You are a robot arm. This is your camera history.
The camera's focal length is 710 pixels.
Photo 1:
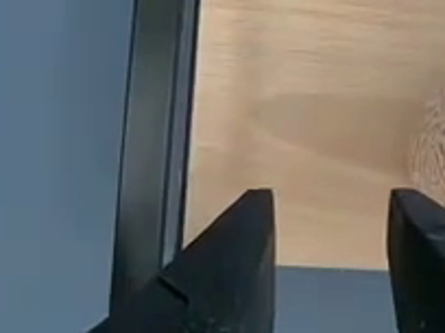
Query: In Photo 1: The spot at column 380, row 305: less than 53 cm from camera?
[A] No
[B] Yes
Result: B
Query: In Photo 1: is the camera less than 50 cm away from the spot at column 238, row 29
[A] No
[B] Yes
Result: B
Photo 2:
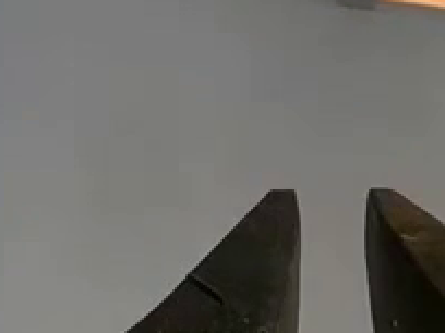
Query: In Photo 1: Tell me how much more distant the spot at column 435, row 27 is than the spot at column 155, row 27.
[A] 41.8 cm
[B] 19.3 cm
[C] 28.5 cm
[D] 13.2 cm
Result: D
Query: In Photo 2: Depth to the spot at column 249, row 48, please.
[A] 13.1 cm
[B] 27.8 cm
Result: B
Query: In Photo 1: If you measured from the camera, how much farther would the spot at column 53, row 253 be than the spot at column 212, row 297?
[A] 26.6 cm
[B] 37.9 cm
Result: A
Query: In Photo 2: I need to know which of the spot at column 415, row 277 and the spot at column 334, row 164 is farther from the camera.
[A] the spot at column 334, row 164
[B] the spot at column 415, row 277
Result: A
